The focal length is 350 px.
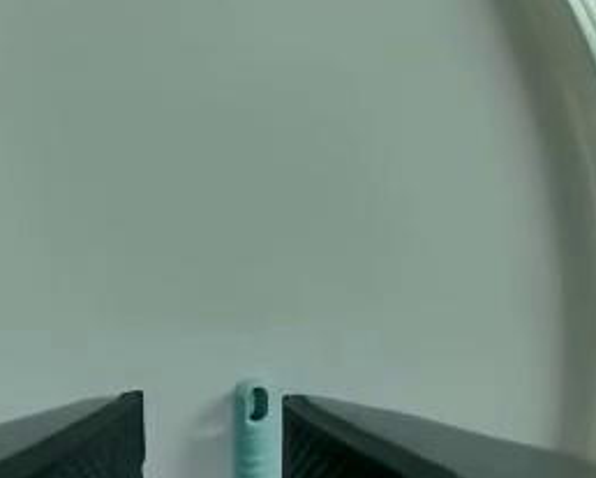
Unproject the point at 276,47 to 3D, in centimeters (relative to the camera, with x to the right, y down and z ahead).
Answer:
(-1.2, -15.0, 25.3)

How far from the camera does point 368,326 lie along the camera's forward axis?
0.222 meters

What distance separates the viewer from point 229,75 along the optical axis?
9.82 inches

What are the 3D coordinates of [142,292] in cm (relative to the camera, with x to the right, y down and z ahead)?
(-10.7, 3.9, 22.5)

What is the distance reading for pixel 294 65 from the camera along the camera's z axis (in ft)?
0.820

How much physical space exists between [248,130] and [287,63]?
0.064 meters

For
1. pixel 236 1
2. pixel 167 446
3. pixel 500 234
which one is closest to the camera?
pixel 167 446

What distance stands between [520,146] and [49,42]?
0.429m

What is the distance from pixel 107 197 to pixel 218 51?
0.485ft

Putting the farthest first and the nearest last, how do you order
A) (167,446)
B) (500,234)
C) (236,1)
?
(236,1) → (500,234) → (167,446)

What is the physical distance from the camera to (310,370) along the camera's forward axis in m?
0.218

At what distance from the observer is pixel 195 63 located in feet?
0.826

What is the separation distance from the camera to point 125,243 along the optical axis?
22.9 centimetres

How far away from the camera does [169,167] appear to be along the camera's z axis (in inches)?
9.36

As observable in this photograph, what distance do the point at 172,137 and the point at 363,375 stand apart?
212 millimetres

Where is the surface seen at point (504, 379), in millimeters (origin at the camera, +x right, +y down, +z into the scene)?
(137, 91, 217)

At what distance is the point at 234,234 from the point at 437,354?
152 millimetres

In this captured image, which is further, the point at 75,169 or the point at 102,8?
the point at 102,8

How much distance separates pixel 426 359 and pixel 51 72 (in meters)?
0.391

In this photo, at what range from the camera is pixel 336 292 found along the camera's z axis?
0.738 ft

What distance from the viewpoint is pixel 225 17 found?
259 mm

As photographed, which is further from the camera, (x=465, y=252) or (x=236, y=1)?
(x=236, y=1)
